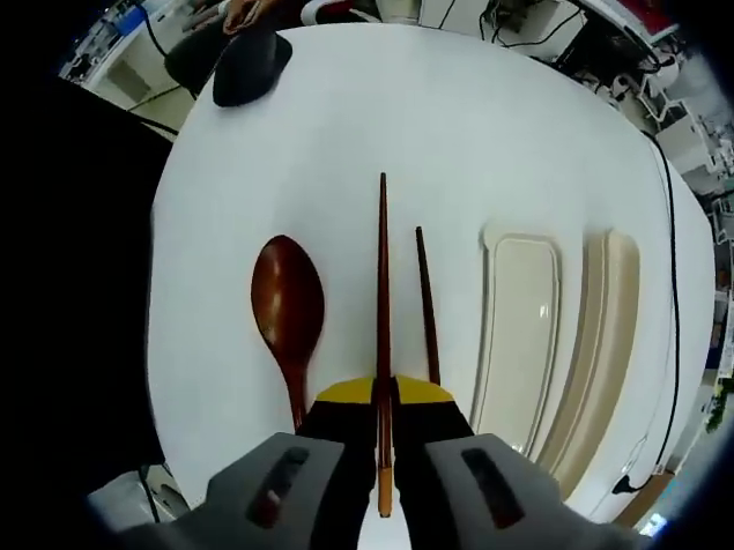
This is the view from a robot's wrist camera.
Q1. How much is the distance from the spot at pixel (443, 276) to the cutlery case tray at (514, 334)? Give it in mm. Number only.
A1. 56

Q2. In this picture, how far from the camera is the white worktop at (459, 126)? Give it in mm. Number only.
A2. 131

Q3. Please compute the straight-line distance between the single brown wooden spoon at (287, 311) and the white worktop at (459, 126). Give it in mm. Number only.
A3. 152

